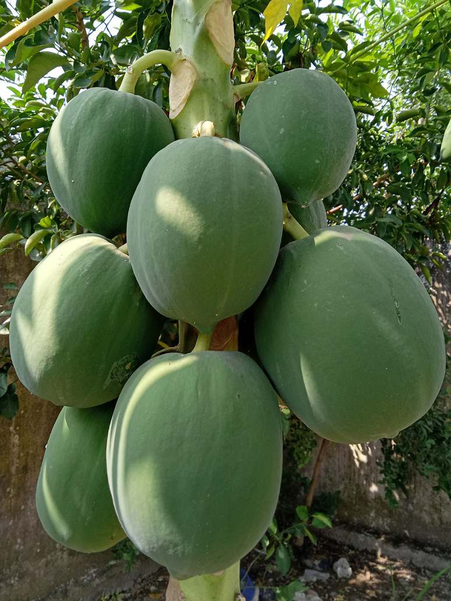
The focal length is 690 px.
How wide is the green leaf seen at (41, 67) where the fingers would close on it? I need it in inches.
approximately 1.2 in
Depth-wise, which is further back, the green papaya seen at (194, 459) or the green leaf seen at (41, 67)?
the green leaf
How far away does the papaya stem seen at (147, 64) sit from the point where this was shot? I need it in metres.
approximately 0.723 m
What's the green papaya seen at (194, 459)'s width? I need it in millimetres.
approximately 145 mm
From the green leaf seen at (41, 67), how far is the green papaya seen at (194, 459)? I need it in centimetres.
approximately 61.5 cm
